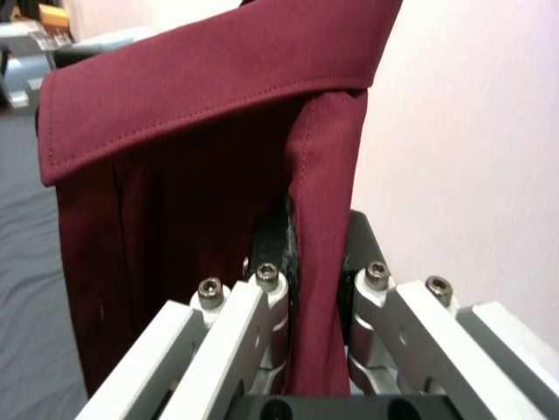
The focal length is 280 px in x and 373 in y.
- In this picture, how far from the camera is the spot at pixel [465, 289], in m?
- 0.55 m
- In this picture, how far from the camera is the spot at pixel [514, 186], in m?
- 0.48 m
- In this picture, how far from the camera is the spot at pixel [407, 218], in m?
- 0.62 m
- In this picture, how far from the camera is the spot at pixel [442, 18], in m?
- 0.53 m
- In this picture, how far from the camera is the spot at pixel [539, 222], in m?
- 0.46 m
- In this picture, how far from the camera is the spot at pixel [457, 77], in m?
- 0.52 m
